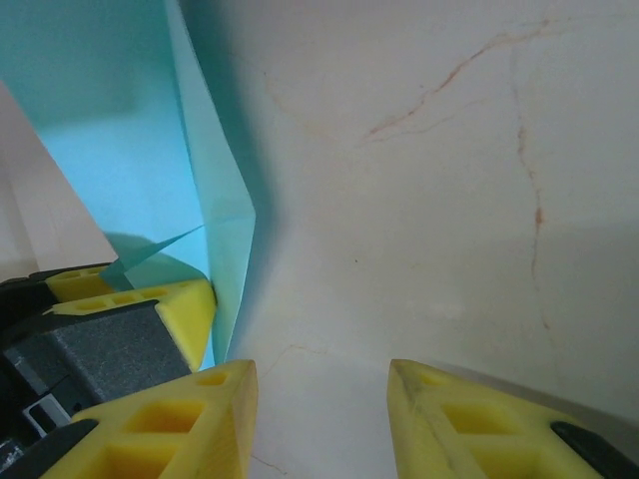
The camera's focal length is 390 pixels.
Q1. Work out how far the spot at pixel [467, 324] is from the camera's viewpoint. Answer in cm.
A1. Around 10 centimeters.

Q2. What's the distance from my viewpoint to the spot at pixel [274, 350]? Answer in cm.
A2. Roughly 16 centimeters.

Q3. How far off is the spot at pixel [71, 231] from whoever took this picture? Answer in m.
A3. Somewhere near 0.36 meters.

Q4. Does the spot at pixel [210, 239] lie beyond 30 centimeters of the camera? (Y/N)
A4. N

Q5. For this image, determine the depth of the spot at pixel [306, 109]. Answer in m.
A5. Depth: 0.11 meters.

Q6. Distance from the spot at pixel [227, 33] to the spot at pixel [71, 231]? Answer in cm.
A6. ~31 centimeters

